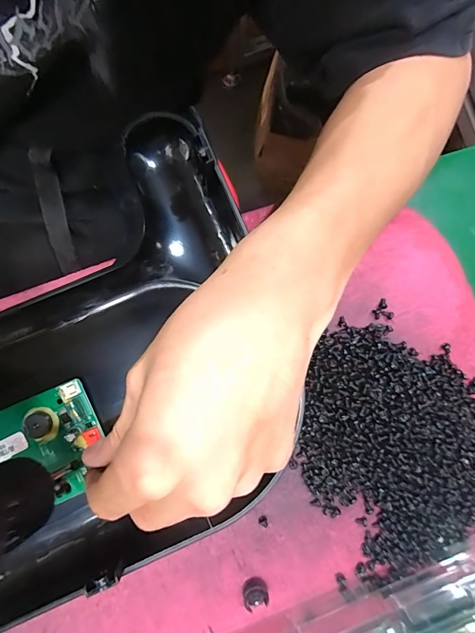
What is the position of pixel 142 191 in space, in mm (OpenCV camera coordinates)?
(-54, -71, 214)

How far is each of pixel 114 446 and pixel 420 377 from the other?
17.3 centimetres

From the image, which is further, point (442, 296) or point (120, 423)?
point (442, 296)

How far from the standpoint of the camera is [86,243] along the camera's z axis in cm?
42.2

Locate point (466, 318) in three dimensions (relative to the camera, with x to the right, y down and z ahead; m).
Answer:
(0.140, 0.002, 0.231)

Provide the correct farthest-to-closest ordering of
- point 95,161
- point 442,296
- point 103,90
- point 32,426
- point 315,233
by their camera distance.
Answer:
1. point 95,161
2. point 103,90
3. point 442,296
4. point 32,426
5. point 315,233

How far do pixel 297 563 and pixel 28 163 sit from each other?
16.16 inches

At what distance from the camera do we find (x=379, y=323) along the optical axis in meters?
0.230

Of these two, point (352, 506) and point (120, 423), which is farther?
point (352, 506)

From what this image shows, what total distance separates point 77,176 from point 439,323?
360 mm

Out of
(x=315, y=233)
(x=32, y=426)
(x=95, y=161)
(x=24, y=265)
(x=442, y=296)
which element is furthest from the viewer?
(x=24, y=265)

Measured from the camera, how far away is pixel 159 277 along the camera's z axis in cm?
22.3

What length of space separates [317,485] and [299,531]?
29 millimetres

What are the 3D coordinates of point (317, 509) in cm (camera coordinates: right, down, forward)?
(4.7, 11.5, 22.4)

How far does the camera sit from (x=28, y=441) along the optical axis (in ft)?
0.690

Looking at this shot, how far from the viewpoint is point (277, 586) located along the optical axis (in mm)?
221

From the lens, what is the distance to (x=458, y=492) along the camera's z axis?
0.718 feet

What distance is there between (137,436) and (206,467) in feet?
0.087

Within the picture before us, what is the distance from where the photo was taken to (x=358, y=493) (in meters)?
0.223

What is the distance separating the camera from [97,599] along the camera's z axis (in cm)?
21.7

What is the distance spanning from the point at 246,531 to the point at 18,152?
0.385m

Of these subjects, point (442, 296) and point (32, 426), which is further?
point (442, 296)

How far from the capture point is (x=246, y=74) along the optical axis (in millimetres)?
833
